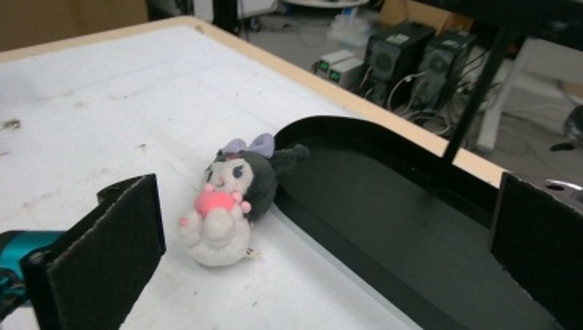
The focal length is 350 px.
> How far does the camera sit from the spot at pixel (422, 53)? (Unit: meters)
The camera is 1.652m from the spot at pixel (422, 53).
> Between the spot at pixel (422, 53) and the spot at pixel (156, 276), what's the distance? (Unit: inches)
I'd say 66.1in.
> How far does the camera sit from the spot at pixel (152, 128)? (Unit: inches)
About 15.9in.
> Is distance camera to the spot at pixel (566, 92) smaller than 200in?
Yes
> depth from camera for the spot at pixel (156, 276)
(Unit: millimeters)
Maybe 260mm.
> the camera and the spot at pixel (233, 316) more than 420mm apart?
No
